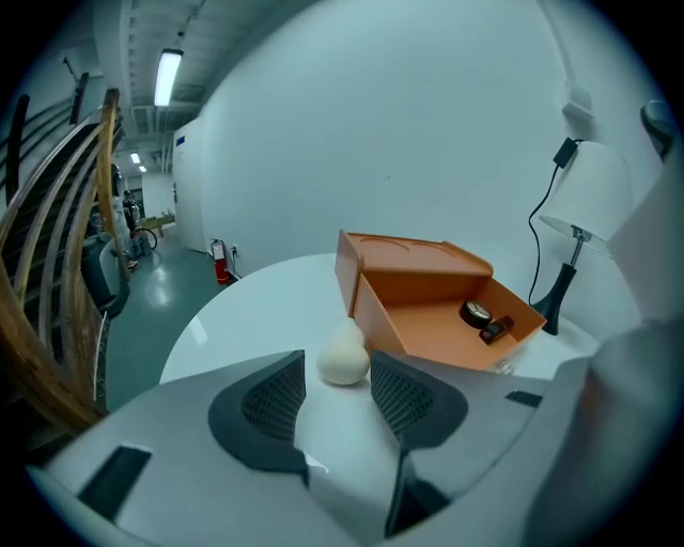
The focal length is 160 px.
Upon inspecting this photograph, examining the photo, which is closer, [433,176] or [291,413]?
[291,413]

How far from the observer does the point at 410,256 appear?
0.222 m

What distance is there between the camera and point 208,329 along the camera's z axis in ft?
0.512

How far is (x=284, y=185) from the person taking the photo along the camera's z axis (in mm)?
685

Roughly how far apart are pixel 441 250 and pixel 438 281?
0.390 ft

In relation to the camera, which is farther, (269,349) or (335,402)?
(269,349)

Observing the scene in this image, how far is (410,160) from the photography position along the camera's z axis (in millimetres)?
382

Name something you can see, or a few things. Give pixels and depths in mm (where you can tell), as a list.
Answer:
- round compact (477, 313): 186 mm
- orange box (412, 333): 173 mm
- wooden stair railing (64, 267)
- white wall (374, 140): 415 mm
- makeup sponge (343, 359)
- table lamp (589, 197)

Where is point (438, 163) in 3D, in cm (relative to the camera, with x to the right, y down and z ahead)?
(25.6, -29.5, 34.5)

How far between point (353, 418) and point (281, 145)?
945mm

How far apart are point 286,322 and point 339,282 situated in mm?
111

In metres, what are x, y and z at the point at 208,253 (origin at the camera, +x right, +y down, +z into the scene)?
(-1.849, -0.279, 1.848)

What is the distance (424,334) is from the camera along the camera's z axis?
173 mm

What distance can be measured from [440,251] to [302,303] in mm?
261

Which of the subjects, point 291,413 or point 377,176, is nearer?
point 291,413

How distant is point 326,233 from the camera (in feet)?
2.066

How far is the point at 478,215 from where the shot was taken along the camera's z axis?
1.089ft

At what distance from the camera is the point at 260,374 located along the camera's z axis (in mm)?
61
